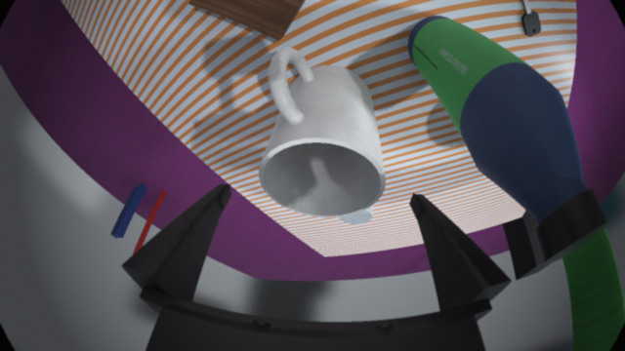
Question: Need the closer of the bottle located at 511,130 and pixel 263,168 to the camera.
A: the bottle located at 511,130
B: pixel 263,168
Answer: A: the bottle located at 511,130

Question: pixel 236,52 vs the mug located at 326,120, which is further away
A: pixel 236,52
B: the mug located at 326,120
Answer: A: pixel 236,52

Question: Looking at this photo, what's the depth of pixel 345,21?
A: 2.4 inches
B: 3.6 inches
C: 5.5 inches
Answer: C: 5.5 inches

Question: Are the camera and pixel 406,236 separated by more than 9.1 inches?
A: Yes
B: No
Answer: A: Yes

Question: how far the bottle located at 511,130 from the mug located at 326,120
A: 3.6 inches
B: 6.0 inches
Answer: A: 3.6 inches

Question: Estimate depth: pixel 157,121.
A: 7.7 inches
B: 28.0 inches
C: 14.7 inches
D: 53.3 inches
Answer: D: 53.3 inches

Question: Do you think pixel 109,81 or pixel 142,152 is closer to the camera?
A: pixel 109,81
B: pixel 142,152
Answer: A: pixel 109,81

